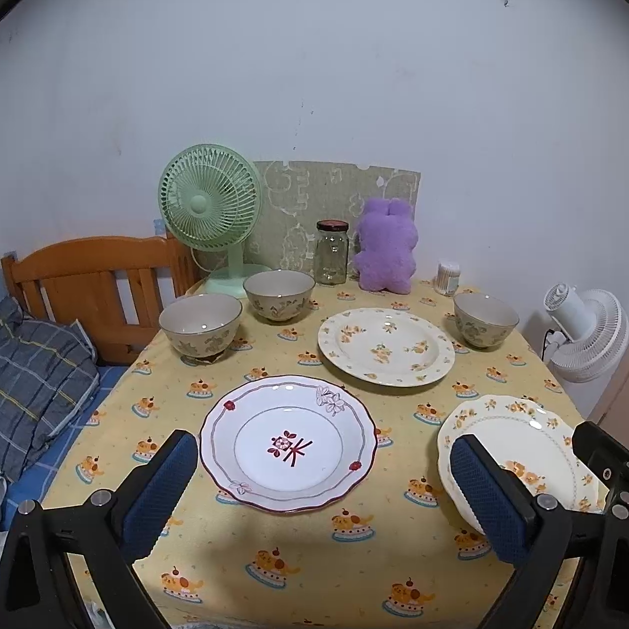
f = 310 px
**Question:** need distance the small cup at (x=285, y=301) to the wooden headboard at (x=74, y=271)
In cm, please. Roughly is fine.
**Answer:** 81 cm

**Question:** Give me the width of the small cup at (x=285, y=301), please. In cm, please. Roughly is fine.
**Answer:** 10 cm

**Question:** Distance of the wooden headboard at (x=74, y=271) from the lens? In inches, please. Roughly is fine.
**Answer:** 29 in

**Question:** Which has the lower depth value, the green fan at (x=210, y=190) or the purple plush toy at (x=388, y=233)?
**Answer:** the green fan

